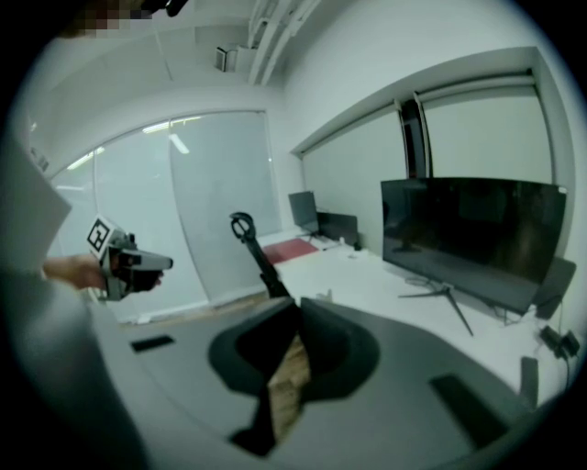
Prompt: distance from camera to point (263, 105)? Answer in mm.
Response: 1420 mm.

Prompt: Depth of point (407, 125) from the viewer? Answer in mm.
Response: About 616 mm from the camera.

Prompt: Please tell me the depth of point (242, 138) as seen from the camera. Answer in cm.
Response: Depth: 141.7 cm.

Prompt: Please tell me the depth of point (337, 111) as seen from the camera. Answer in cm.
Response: About 83.8 cm from the camera.

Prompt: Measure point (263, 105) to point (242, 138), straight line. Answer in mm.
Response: Best guess: 584 mm.

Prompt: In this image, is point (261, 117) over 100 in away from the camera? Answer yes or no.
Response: No

